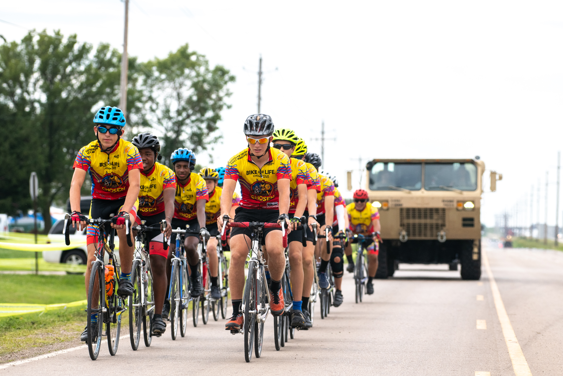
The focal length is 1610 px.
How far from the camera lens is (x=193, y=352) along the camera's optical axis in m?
16.4

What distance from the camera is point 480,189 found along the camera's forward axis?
42.3 metres

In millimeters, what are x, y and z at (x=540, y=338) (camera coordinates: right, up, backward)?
(3087, -1797, -19264)

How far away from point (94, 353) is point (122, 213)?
1.36 metres

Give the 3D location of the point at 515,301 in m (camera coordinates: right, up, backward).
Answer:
(4.37, -2.11, -30.12)

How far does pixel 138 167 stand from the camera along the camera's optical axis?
15431 mm

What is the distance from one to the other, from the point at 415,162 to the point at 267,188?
91.1ft

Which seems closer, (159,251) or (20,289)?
(159,251)

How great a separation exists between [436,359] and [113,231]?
11.0ft

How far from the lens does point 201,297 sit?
21.1 metres

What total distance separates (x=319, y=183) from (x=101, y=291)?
3.91m

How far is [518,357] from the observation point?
1605cm

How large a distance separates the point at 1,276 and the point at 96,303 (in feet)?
77.2

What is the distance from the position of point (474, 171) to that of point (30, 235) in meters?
31.1

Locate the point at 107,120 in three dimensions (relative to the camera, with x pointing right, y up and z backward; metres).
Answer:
(-1.63, 0.63, -15.17)

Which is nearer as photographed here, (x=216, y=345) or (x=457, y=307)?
(x=216, y=345)

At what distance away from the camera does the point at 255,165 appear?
15.6 metres

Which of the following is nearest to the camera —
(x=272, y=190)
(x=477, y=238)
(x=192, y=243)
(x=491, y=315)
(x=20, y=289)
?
(x=272, y=190)

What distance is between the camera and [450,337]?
62.7ft

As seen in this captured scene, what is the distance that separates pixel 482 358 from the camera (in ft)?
52.2

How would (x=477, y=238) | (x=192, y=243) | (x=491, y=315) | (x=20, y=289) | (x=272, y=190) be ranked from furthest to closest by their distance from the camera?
(x=477, y=238)
(x=20, y=289)
(x=491, y=315)
(x=192, y=243)
(x=272, y=190)

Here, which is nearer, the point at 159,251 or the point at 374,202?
the point at 159,251

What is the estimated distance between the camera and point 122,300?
15.8 m
